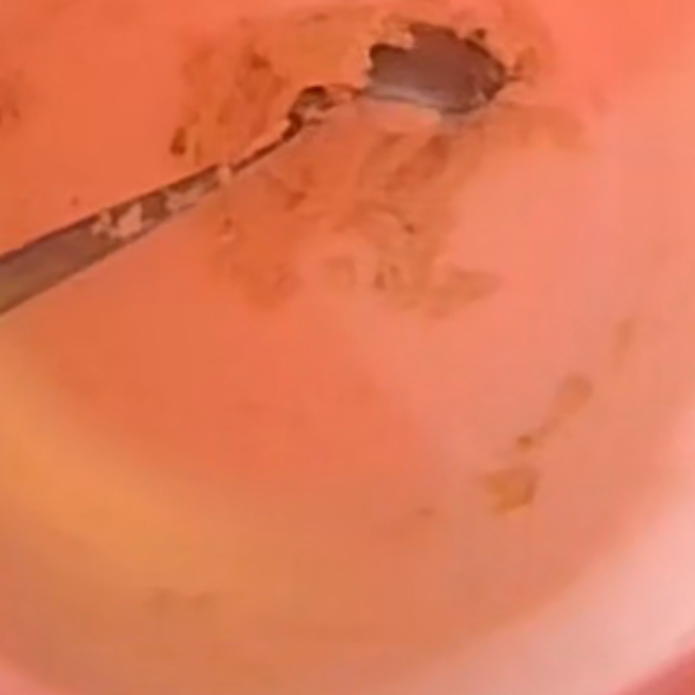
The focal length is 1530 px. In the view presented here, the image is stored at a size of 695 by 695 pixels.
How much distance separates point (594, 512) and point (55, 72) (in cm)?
16.5

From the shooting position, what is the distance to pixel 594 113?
39.0 centimetres

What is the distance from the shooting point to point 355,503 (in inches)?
14.77

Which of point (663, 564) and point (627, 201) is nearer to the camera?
point (663, 564)

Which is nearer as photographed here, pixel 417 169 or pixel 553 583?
pixel 553 583

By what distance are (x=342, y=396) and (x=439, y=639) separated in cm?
8.8

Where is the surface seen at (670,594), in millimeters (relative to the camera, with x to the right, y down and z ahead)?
(62, 47, 311)

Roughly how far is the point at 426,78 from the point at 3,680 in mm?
165

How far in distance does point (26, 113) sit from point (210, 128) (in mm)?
46

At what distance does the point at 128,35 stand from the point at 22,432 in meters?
0.103

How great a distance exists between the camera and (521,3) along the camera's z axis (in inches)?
15.26

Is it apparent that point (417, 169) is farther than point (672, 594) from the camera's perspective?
Yes

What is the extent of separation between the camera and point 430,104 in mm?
352

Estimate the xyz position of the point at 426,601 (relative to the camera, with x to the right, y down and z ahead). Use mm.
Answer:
(16, 53, 335)

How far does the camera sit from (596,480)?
0.356m

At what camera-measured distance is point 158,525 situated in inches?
13.86

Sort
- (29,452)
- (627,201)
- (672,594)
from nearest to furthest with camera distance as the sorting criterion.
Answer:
(672,594) → (29,452) → (627,201)

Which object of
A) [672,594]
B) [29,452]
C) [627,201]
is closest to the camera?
[672,594]

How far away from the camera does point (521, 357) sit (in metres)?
0.392

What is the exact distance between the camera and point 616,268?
1.275 feet

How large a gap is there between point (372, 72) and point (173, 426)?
100 mm

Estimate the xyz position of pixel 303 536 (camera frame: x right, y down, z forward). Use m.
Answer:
(-0.011, 0.043, 0.363)

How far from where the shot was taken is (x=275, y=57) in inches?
13.97
